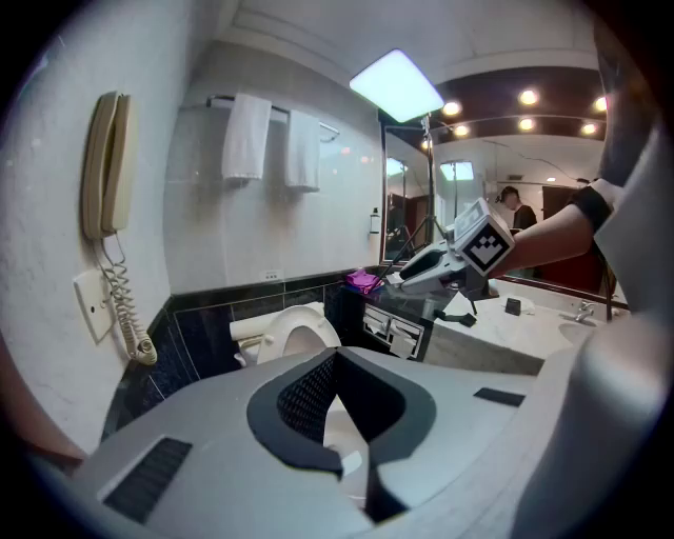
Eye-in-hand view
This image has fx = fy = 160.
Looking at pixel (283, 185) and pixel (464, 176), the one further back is pixel (464, 176).
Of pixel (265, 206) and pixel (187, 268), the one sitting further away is pixel (265, 206).
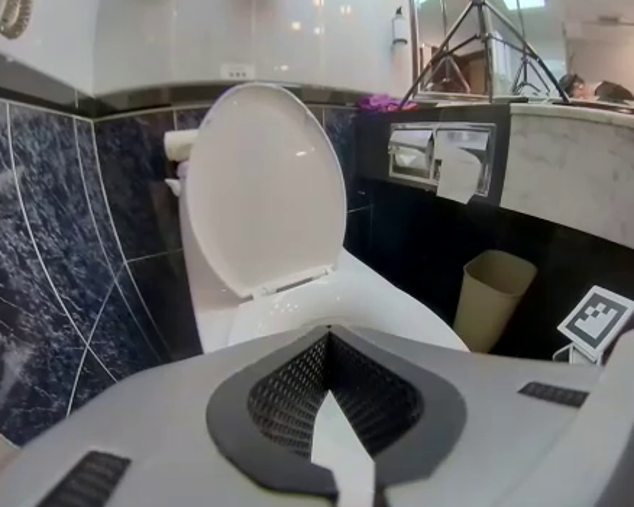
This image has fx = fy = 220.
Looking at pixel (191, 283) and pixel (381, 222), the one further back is pixel (381, 222).
